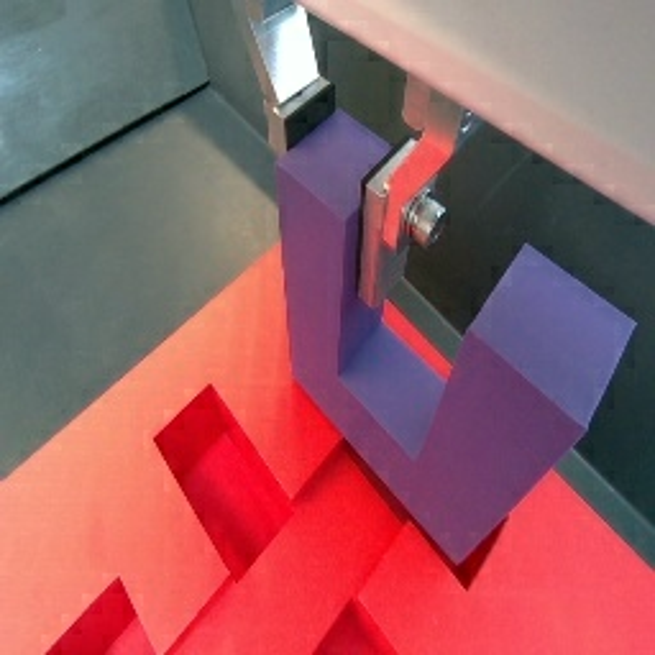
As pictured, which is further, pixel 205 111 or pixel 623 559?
pixel 205 111

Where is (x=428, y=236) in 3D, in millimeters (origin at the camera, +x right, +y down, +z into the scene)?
(31, -19, 114)

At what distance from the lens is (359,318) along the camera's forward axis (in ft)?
0.53

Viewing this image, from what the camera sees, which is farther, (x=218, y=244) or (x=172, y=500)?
(x=218, y=244)

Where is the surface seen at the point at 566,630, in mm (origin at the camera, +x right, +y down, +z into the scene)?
(100, 92, 160)

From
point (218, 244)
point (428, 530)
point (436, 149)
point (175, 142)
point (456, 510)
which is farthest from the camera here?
point (175, 142)

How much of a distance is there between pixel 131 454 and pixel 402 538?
0.419 feet

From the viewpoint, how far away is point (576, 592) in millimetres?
166

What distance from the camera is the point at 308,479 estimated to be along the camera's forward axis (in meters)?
0.19

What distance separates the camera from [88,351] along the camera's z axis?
27.1cm

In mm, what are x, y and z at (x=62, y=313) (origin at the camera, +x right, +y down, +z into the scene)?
(-185, -7, 284)

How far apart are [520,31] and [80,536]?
0.20m

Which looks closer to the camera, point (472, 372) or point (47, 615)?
point (472, 372)

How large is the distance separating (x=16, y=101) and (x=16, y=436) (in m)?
0.22

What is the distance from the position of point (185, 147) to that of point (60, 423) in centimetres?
21.1

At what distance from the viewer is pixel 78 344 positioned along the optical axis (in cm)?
27.3

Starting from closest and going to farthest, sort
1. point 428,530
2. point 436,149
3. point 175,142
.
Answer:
point 436,149 < point 428,530 < point 175,142

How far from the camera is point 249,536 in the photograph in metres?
0.21

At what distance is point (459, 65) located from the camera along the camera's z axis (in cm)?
6.9

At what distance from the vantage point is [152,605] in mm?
160

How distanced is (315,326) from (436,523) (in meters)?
0.08

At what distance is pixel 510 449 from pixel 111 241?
1.011 feet

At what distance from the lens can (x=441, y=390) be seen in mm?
170
